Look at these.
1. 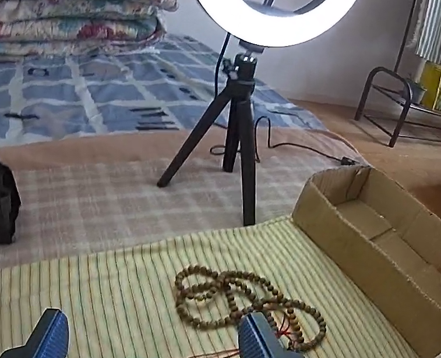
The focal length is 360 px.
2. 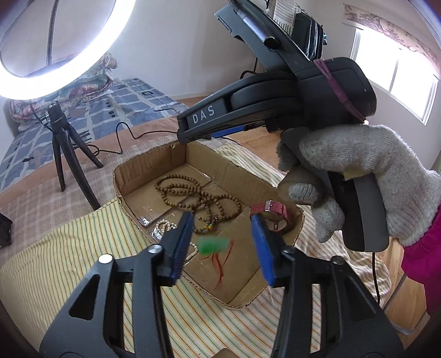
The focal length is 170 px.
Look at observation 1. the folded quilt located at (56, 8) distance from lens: 0.9 m
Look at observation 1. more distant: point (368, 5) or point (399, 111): Point (399, 111)
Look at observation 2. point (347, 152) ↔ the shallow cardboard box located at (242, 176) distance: 0.2 m
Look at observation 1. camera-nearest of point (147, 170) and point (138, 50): Point (147, 170)
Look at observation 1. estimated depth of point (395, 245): 0.5 m
